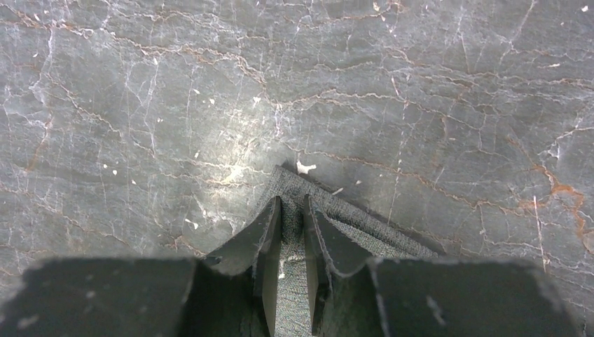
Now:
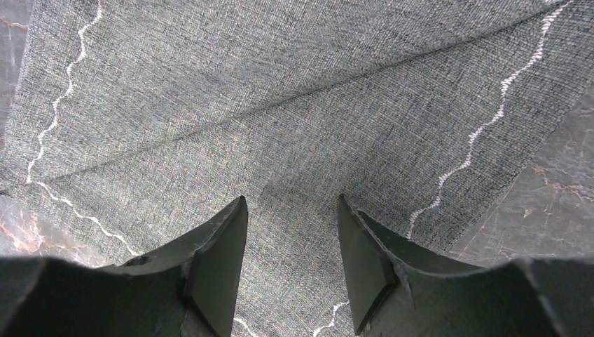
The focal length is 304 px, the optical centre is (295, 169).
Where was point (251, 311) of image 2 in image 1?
out of view
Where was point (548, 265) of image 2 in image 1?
on the gripper
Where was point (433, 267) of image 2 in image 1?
on the gripper
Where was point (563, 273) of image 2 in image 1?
on the gripper
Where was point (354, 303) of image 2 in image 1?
on the gripper
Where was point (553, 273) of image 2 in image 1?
on the gripper
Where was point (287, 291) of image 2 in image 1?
out of view
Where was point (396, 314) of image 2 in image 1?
on the gripper
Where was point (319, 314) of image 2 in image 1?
out of view
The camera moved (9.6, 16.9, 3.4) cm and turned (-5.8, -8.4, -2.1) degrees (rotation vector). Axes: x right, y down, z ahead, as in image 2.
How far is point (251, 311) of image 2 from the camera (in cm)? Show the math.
In image 1: out of view, so can't triangulate
Estimated depth ~ 18.5 cm
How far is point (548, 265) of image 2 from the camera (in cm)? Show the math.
In image 1: it moves with the camera, so can't triangulate
Estimated depth ~ 3.4 cm
